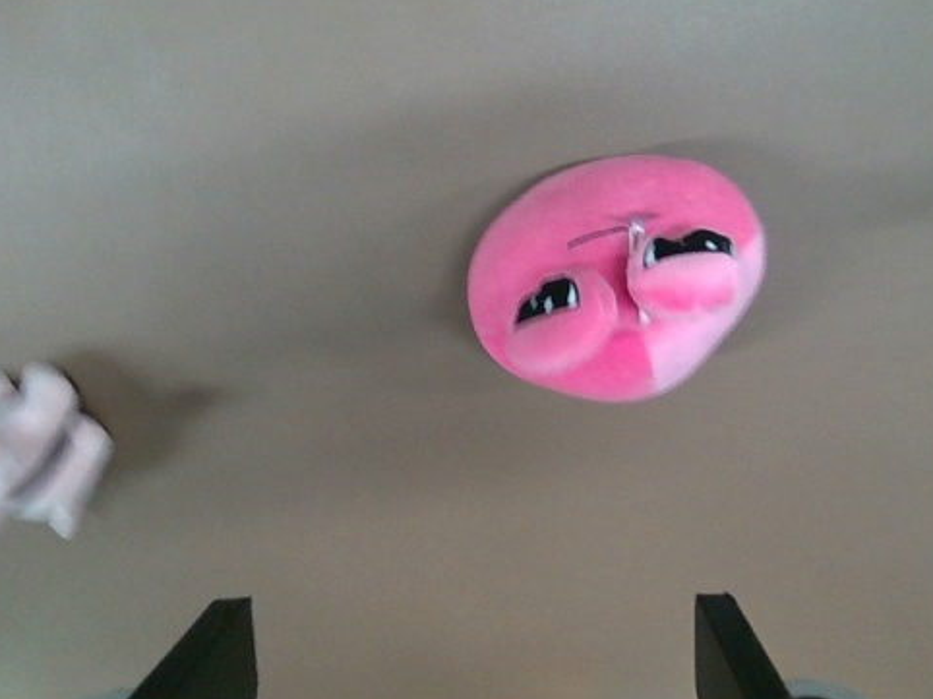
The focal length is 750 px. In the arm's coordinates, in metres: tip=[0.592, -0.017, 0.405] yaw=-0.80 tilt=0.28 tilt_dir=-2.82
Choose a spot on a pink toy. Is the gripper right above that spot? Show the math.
Pink toy: at (612, 277)
Going straight down, the gripper lands at: (556, 281)
Error right in the picture ≈ 0.029 m
Error up in the picture ≈ 0.000 m
Picture right, in the arm's axes = (cos(yaw), sin(yaw)) = (cos(-0.80), sin(-0.80)) = (0.697, -0.717)
Picture up, in the arm's axes = (-sin(yaw), cos(yaw)) = (0.717, 0.697)
Move = error right × picture right + error up × picture up = 0.029 × (0.697, -0.717) + 0.000 × (0.717, 0.697) = (0.020, -0.021) m
Target = tip + move = (0.592, -0.017) + (0.020, -0.021) = (0.612, -0.038) m
Distance to move = √(0.020² + (-0.021)²) = 0.029 m
Lined up (within 0.02 m)? 0.029 ≥ 0.02, so no
